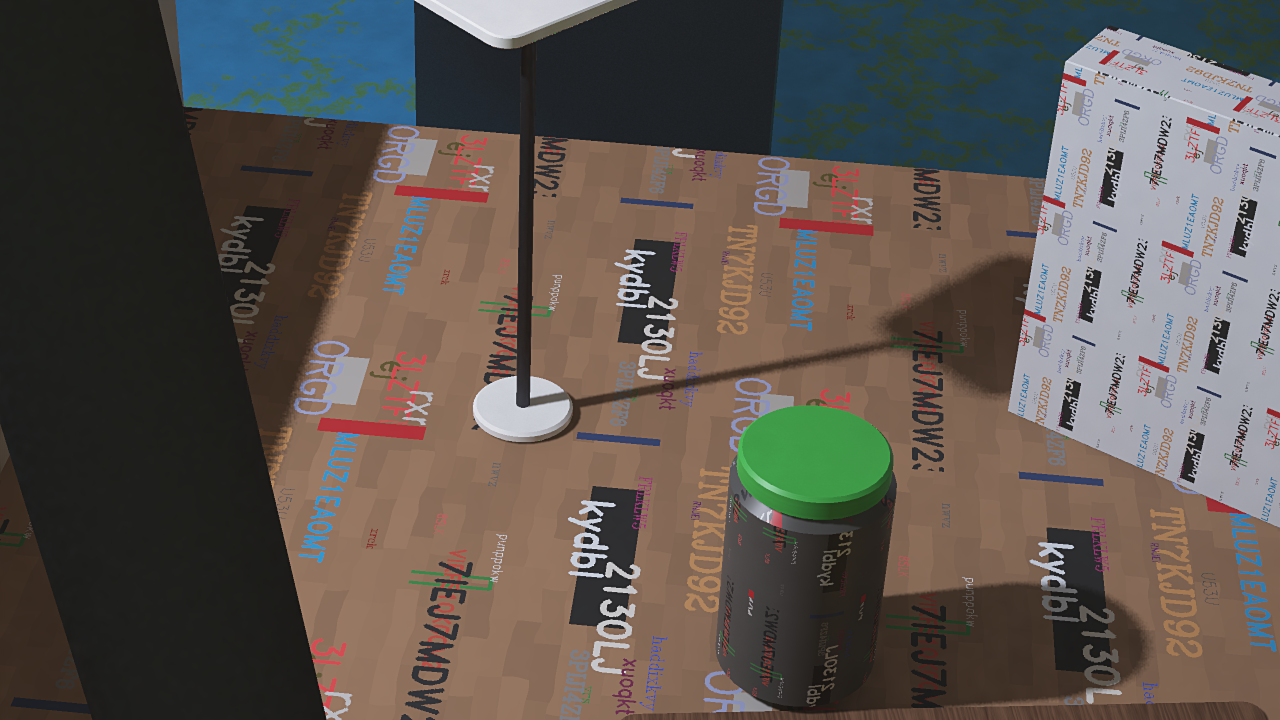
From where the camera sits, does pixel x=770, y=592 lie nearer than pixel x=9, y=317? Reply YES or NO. NO.
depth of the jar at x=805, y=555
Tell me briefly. The estimated depth of the jar at x=805, y=555 from the camera is 1.26 meters.
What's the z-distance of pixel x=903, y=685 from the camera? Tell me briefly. Looking through the camera, pixel x=903, y=685 is about 1.35 meters away.
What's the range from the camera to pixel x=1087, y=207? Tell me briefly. From the viewpoint of this photo, pixel x=1087, y=207 is 1.44 meters away.
